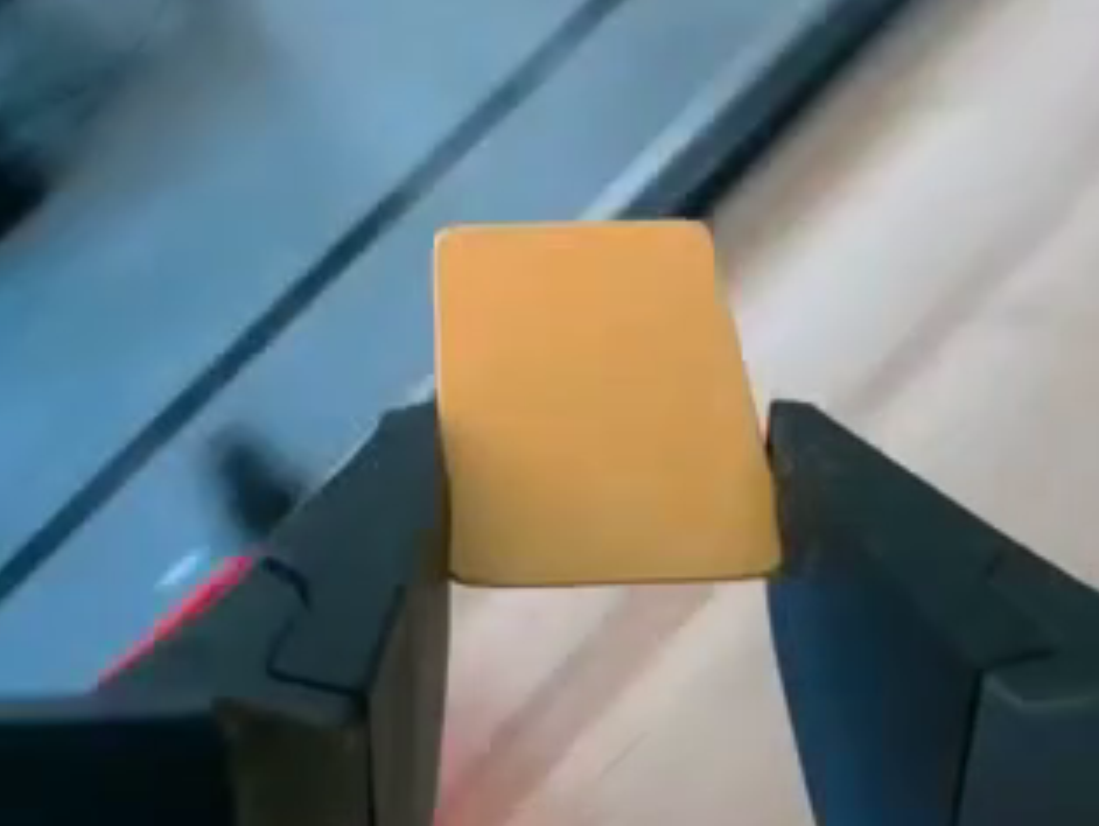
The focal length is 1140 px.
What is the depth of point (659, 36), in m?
1.94
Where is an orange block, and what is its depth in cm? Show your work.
Location: (589, 393)
Edges: (439, 409), (754, 398)
Span in the image = √((754 - 439)² + (409 - 398)²) = 315 px
Actual span ≈ 2.9 cm
Depth = focal length · actual span / span in the image = 1140 · 2.9 / 315 = 10.5 cm
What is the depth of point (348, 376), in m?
1.77
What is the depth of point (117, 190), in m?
2.53
